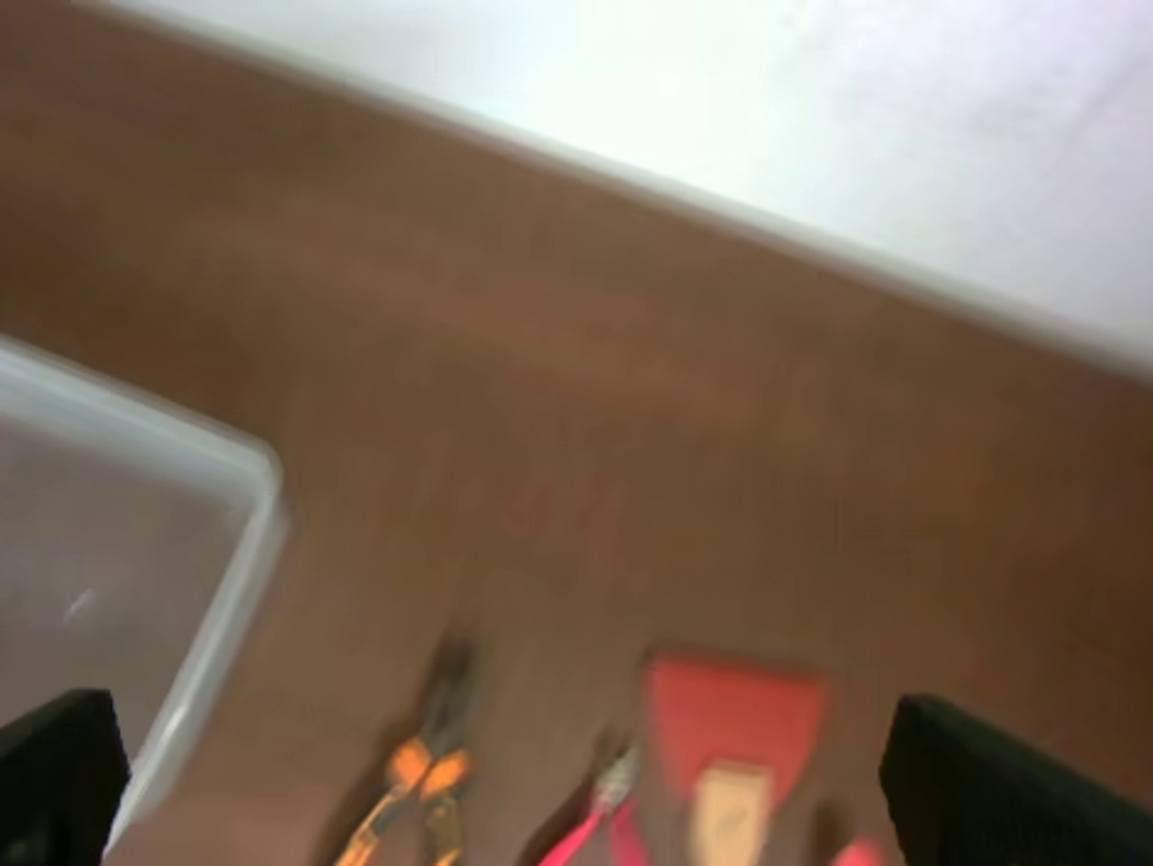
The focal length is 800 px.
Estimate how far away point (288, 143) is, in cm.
52.8
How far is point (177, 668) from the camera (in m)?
0.421
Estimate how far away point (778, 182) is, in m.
0.491
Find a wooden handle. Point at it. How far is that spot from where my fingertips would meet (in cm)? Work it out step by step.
Where the fingertips would meet: at (494, 731), depth ≈ 9.5 cm
Wooden handle: at (729, 813), depth ≈ 40.6 cm
Forward = object depth - fingertip depth = 40.6 - 9.5 = 31.1 cm
Right of the fingertips ≈ 12.0 cm
Down from the fingertips ≈ 15.7 cm
Distance = √(forward² + right² + down²) = √(31.1² + 12.0² + 15.7²) = 36.8 cm
